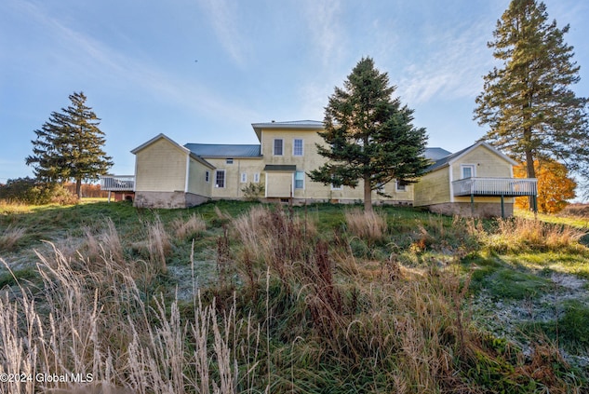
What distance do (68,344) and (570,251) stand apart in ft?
26.0

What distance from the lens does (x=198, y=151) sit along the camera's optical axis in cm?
2038

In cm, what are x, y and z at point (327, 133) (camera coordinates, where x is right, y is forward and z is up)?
(153, 1108, 288)

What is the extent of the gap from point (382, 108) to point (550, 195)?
19534 mm

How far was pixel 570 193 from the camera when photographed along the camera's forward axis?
18897 millimetres

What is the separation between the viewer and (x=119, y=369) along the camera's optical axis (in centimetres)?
162

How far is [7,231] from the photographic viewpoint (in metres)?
6.81

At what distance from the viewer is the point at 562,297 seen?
115 inches

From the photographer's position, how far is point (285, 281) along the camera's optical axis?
2913 millimetres

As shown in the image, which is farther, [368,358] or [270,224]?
[270,224]

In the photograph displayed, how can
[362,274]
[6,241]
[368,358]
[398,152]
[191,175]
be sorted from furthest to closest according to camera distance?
[191,175], [398,152], [6,241], [362,274], [368,358]

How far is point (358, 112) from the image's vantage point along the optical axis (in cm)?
1046

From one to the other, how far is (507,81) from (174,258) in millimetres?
23322

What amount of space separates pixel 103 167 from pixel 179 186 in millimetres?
14227

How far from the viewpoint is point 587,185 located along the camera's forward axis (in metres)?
15.0

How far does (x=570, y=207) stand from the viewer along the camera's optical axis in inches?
919

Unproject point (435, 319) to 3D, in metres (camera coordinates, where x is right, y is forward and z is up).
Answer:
(1.30, 2.26, -1.13)

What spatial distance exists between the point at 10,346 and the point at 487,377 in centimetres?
297

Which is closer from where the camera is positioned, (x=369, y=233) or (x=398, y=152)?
(x=369, y=233)

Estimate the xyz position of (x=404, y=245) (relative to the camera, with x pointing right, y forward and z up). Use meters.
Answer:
(2.50, 5.55, -1.10)

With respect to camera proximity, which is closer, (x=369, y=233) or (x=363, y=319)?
(x=363, y=319)

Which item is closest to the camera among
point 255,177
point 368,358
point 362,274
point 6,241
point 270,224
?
point 368,358

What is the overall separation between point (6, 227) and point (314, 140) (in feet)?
53.3
